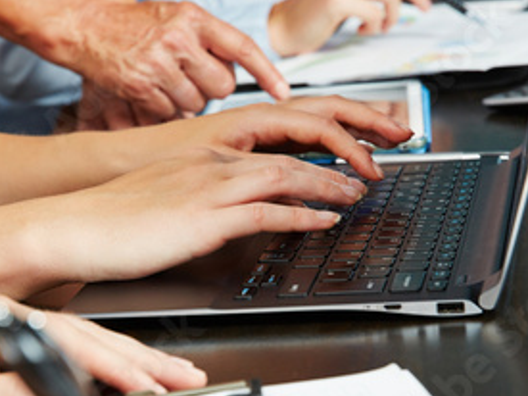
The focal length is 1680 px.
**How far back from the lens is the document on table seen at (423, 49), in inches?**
50.4 in

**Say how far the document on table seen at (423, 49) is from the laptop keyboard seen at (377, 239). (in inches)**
19.3 in

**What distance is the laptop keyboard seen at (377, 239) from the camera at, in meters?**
0.821 m

